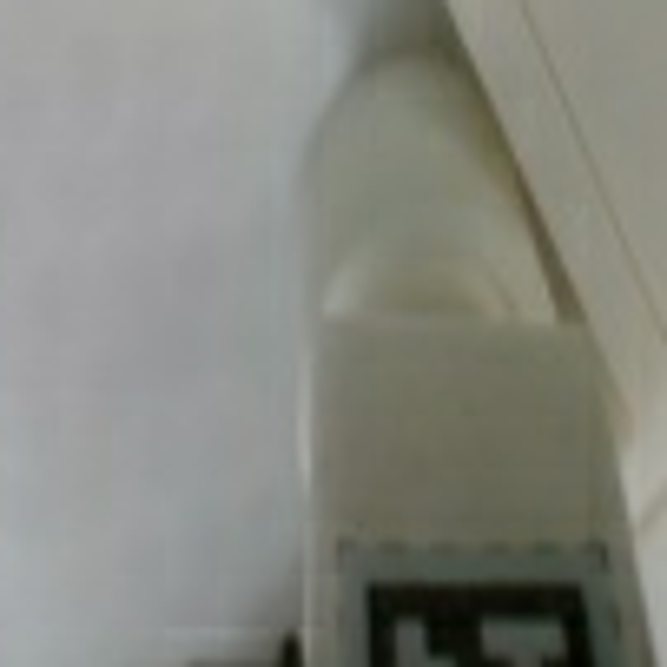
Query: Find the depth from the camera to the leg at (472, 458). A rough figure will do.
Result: 0.09 metres
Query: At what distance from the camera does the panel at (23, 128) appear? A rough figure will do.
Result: 0.14 metres
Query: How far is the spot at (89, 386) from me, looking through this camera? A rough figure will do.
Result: 0.15 metres
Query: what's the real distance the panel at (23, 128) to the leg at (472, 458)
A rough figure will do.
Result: 0.08 metres
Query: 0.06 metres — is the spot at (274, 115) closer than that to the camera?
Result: no
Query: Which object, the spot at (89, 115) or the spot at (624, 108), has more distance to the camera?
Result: the spot at (89, 115)
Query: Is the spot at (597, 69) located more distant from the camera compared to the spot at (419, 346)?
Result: yes
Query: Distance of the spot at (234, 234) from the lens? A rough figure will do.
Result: 0.15 metres
